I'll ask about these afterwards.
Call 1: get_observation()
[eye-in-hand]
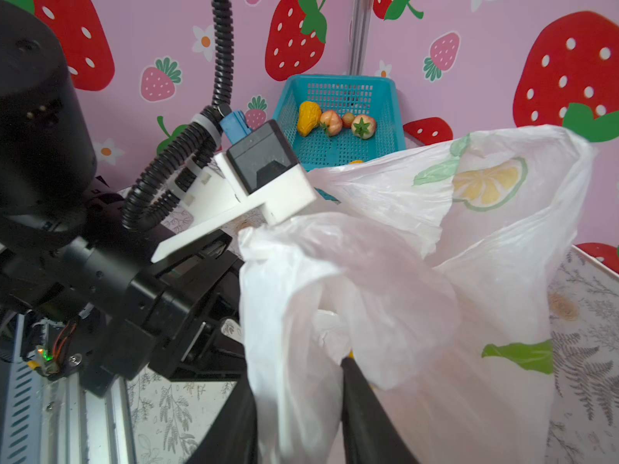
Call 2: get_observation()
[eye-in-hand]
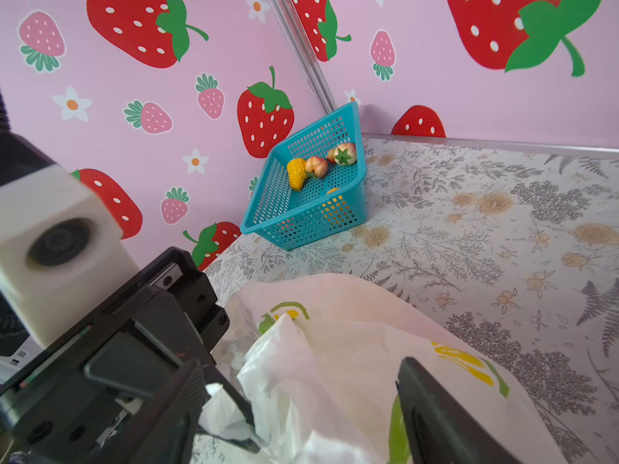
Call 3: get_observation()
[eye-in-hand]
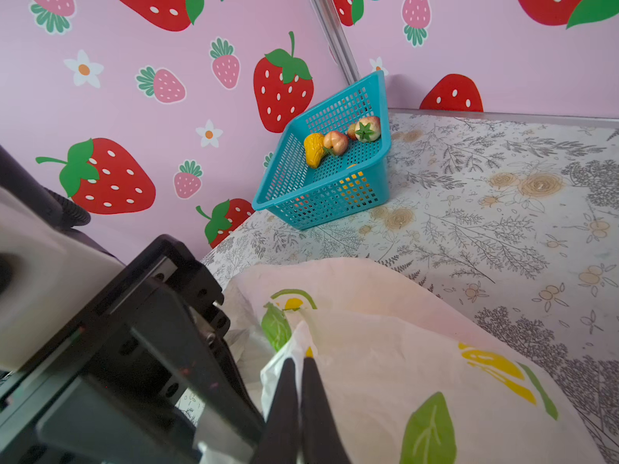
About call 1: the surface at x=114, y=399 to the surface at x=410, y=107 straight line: 80 cm
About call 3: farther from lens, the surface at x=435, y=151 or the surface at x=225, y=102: the surface at x=225, y=102
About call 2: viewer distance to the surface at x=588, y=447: 21 cm
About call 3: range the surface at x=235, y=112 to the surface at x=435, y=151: 48 cm
